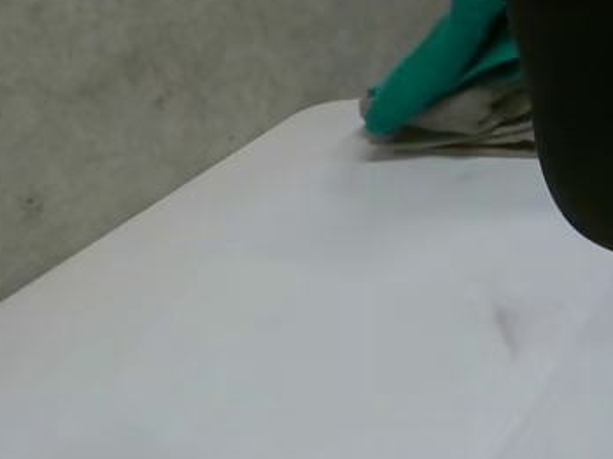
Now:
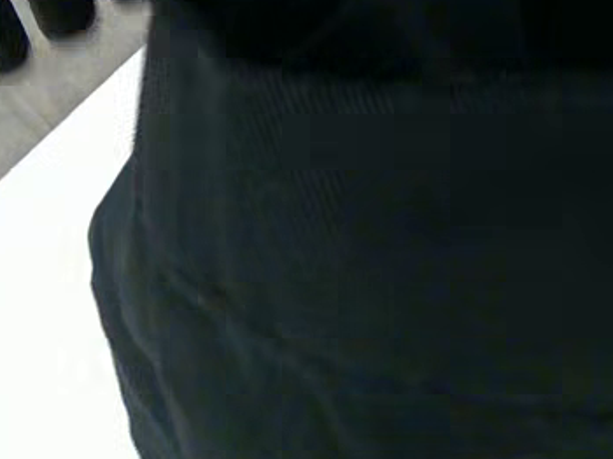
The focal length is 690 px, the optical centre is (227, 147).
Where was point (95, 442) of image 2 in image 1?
out of view
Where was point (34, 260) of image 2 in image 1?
out of view
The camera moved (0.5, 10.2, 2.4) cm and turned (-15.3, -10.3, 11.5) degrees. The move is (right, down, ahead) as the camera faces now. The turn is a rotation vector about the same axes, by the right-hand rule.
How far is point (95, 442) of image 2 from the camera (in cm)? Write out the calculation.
Match in image 1: out of view, so can't triangulate
Depth by eye ≈ 25.9 cm
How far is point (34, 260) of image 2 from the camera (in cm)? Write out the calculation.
Match in image 1: out of view, so can't triangulate
Depth by eye ≈ 43.8 cm
